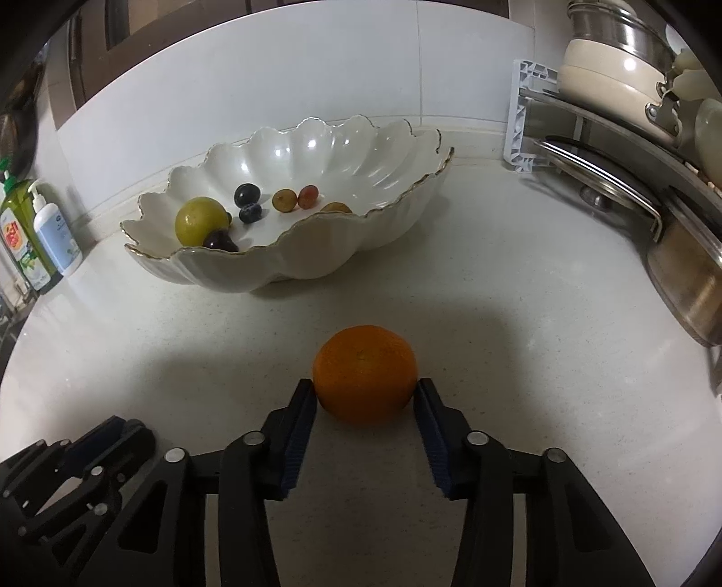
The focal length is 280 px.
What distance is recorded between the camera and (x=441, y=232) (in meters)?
0.219

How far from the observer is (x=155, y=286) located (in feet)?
0.674

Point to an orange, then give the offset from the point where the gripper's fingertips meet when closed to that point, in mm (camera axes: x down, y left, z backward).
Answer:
[364, 373], offset (-12, 1, 25)

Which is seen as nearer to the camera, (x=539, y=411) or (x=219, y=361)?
(x=539, y=411)

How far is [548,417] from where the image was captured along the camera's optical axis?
112 mm

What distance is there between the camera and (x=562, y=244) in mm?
206

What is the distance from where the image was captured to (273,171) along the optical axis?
293mm

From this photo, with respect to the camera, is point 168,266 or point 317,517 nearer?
point 317,517

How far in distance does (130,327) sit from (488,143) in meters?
0.492

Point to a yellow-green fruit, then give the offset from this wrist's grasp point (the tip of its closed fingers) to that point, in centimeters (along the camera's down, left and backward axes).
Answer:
(201,220), offset (-10.6, 12.9, -5.3)

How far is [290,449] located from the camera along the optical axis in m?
0.076

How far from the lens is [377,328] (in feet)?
0.392

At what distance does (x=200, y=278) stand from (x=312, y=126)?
0.860 feet

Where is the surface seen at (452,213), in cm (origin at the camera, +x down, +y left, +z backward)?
(-9.0, -8.1, -24.0)

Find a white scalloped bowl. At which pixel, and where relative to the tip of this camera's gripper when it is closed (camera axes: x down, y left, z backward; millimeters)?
[384,235], offset (-79, -10, -26)

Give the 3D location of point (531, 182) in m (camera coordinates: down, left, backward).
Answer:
(-0.174, -0.227, -0.301)

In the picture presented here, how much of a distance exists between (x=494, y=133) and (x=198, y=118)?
1.381 ft

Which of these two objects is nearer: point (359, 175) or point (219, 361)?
point (219, 361)

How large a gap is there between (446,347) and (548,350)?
0.065 m

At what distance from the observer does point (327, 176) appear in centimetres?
28.7

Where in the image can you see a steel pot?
(690, 284)
